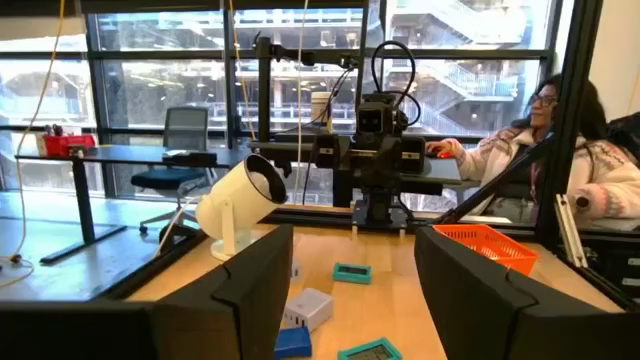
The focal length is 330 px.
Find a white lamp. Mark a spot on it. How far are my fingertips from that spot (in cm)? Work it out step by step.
Where the fingertips would meet: at (353, 239), depth ~ 11.0 cm
White lamp: at (247, 194), depth ~ 54.6 cm
Forward = object depth - fingertip depth = 54.6 - 11.0 = 43.6 cm
Right of the fingertips ~ -13.7 cm
Down from the fingertips ~ 0.0 cm
Total distance = sqrt(forward**2 + right**2 + down**2) = sqrt(43.6**2 + (-13.7)**2 + 0.0**2) = 45.7 cm
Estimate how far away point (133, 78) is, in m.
3.50
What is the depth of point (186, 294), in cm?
6.1
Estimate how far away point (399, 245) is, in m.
0.68
